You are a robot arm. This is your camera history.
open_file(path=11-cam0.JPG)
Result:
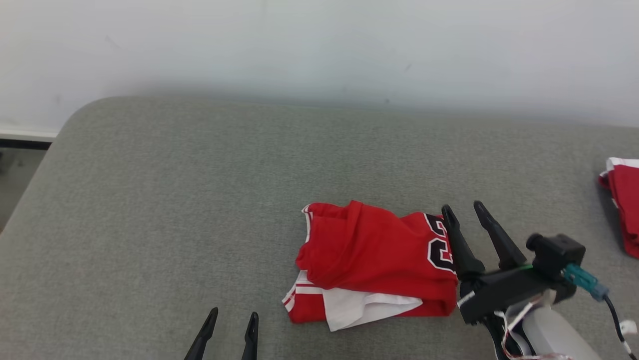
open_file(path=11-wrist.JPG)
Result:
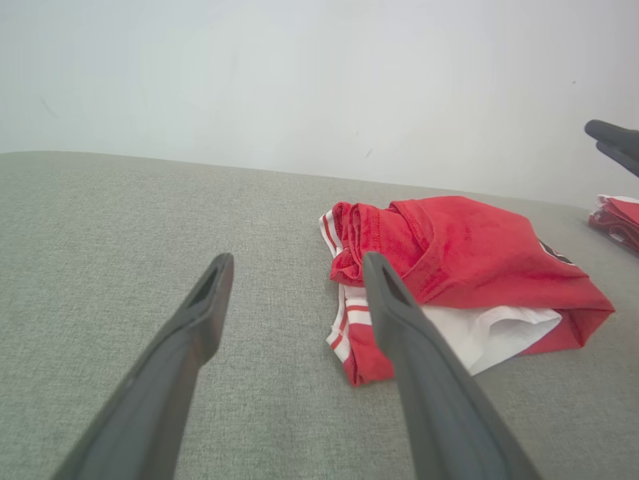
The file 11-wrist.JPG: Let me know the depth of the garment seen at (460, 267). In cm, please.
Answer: The camera is separated from the garment seen at (460, 267) by 24.0 centimeters.
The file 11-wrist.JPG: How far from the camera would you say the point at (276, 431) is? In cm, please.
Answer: From where the picture was taken, the point at (276, 431) is about 17.4 centimeters away.
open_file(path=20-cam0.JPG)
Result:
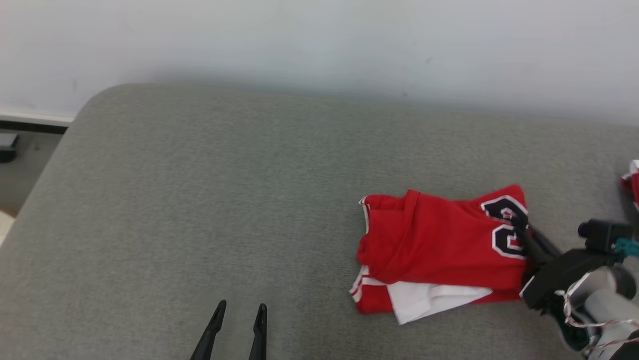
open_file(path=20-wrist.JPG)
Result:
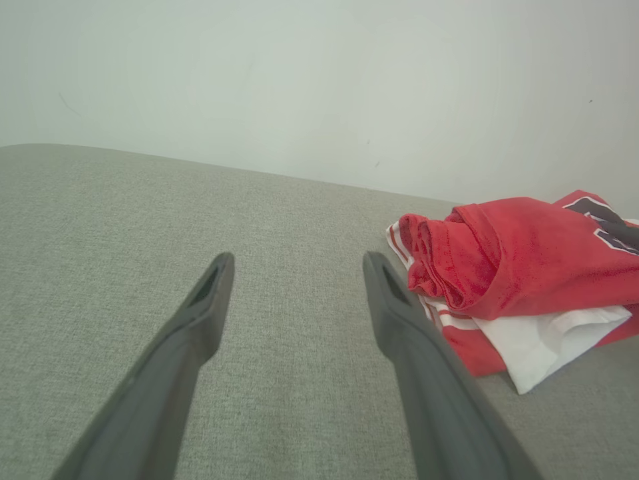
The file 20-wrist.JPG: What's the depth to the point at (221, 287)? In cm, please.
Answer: The scene depth at the point at (221, 287) is 8.9 centimeters.
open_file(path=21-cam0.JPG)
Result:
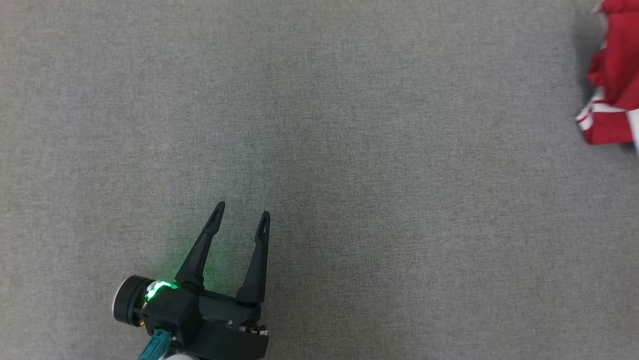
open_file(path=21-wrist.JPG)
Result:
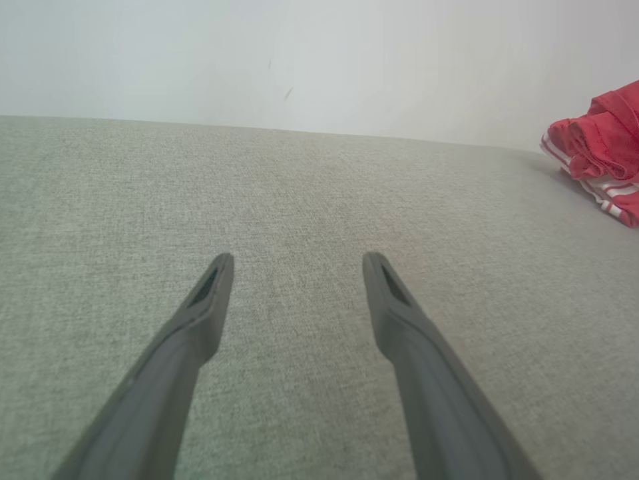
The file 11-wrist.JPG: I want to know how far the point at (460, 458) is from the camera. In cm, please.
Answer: The z-distance from the camera to the point at (460, 458) is 5.4 centimeters.
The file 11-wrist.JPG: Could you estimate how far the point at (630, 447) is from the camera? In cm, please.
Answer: Measured from the camera, the point at (630, 447) is 21.3 centimeters away.
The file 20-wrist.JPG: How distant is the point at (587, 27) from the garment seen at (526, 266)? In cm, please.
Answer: The garment seen at (526, 266) and the point at (587, 27) are 61.6 centimeters apart.
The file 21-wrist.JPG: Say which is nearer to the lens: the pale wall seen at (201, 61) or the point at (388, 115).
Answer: Comparing how far the pale wall seen at (201, 61) and the point at (388, 115) are from the camera, the nearer is the pale wall seen at (201, 61).
